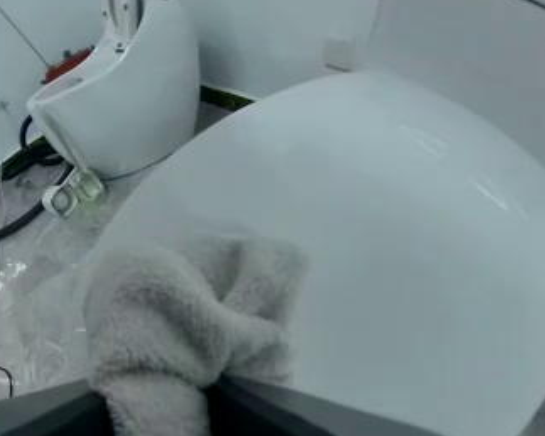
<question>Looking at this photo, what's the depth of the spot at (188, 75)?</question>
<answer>Around 81.3cm.</answer>
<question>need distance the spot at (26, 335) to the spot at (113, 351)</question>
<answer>roughly 79.1cm</answer>
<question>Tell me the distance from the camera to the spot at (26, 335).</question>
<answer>Looks like 44.8cm.</answer>
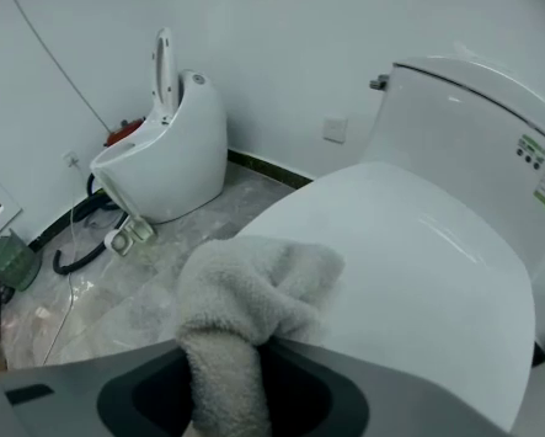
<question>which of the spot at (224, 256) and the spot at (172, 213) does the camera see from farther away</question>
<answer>The spot at (172, 213), by depth.</answer>
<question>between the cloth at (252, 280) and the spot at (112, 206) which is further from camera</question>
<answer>Farther: the spot at (112, 206)</answer>
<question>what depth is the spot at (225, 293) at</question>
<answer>Maybe 8.1cm.</answer>
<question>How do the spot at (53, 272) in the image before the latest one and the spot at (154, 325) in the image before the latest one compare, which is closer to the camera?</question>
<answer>The closer one is the spot at (154, 325) in the image before the latest one.</answer>
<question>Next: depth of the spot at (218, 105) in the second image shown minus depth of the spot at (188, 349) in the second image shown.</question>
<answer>Roughly 66.2cm farther from the camera.</answer>
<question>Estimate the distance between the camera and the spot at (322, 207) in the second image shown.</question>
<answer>It's 21.8cm away.</answer>
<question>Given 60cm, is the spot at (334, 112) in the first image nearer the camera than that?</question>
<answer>Yes.</answer>
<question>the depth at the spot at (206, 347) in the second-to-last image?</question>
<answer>8.3cm, roughly.</answer>
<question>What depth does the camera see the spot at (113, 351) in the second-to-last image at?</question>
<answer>It's about 6.7cm away.</answer>
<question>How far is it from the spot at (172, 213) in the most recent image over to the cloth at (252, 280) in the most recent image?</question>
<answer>Roughly 89.1cm in a straight line.</answer>
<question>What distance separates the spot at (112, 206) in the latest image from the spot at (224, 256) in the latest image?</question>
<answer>135.3cm or so.</answer>
